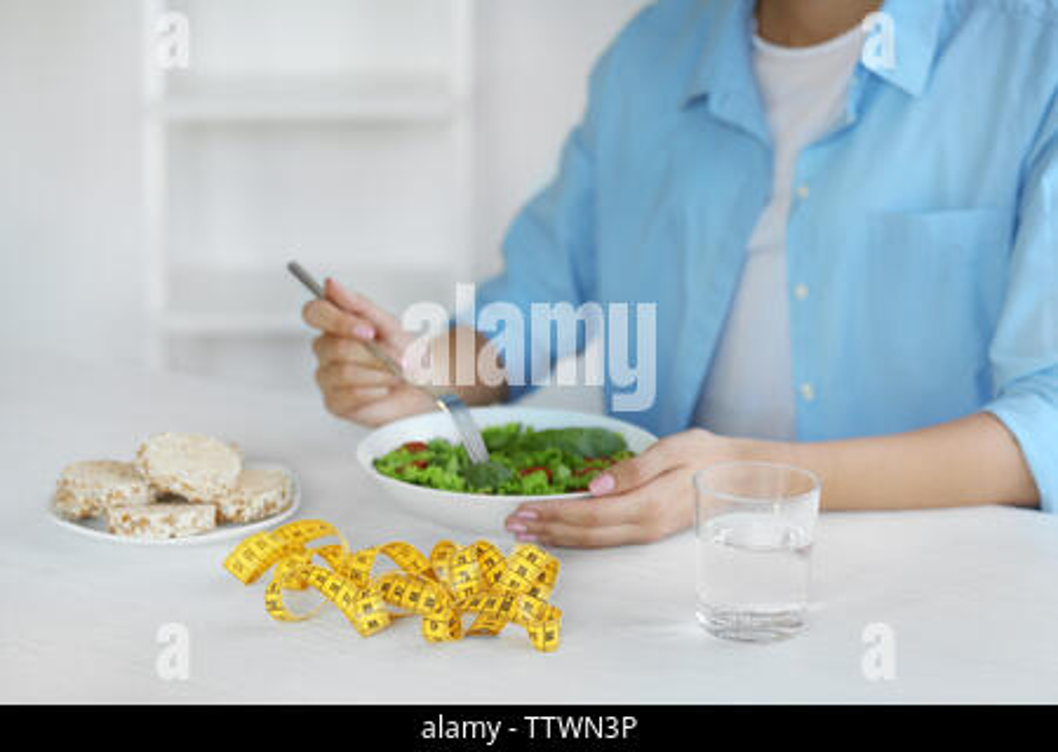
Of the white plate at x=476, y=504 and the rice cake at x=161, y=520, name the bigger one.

white plate

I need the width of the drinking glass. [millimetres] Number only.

60

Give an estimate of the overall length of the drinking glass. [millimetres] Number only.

97

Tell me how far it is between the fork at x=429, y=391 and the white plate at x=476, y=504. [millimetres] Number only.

202

